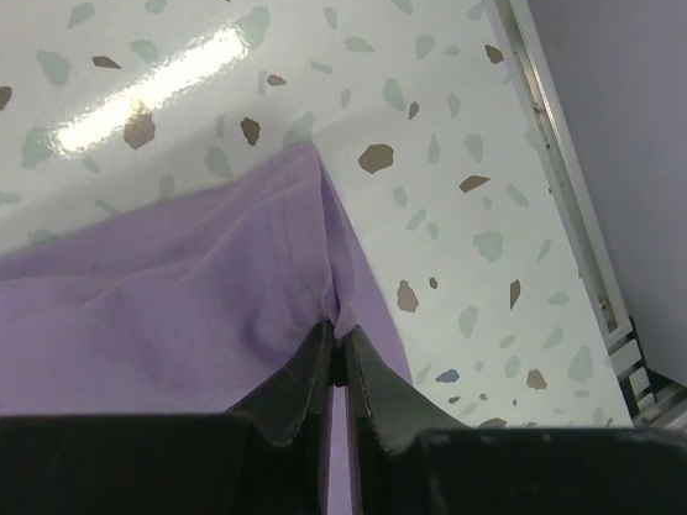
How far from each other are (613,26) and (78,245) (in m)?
0.283

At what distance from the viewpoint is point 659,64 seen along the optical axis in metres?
0.244

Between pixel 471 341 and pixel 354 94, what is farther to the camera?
pixel 471 341

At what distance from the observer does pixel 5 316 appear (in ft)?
0.660

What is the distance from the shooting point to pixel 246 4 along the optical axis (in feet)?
0.712

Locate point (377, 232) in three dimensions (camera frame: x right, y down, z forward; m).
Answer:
(0.018, -0.013, 0.262)

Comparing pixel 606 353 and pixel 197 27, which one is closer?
pixel 197 27

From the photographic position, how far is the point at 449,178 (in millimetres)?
267

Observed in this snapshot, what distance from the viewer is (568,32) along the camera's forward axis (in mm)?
274

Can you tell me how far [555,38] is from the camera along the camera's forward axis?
0.281 m

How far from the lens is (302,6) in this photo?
0.735ft

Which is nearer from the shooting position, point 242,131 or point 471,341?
point 242,131

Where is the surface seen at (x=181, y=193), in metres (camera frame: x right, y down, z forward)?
(-0.076, -0.030, 0.228)

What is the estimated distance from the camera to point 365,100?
0.797 ft

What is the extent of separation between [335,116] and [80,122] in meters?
0.114

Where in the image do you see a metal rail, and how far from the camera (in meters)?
[567,209], 0.315 meters

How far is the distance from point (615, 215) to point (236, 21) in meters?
0.263

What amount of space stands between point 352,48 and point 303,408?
199 millimetres
